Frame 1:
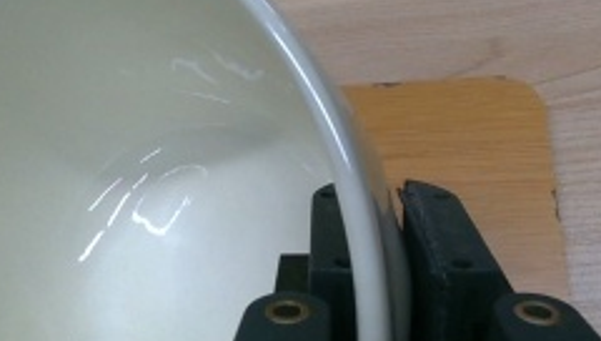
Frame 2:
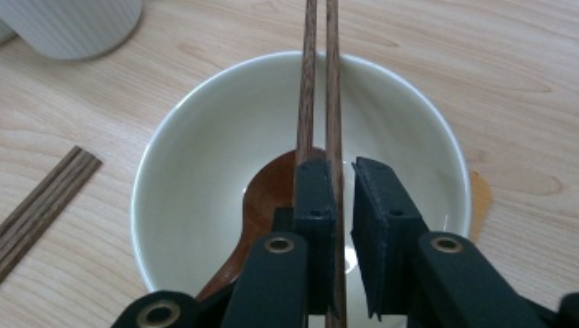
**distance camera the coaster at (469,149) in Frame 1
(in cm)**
15.5 centimeters.

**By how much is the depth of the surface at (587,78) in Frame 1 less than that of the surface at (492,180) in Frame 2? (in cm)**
3.1 centimeters.

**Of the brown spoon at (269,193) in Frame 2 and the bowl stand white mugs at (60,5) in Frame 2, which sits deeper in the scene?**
The bowl stand white mugs.

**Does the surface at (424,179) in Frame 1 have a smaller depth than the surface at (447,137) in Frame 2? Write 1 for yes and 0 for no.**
0

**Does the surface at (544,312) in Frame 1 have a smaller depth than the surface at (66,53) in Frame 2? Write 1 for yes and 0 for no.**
1

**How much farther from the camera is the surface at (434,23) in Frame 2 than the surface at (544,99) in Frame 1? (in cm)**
8.4 centimeters.

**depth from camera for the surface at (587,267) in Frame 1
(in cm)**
13.5 centimeters.

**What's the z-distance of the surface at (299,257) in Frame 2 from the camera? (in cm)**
6.6 centimeters.

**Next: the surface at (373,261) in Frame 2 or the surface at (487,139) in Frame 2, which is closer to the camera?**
The surface at (373,261) in Frame 2.

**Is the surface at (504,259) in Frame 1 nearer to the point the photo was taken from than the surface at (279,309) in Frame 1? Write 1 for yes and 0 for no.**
0

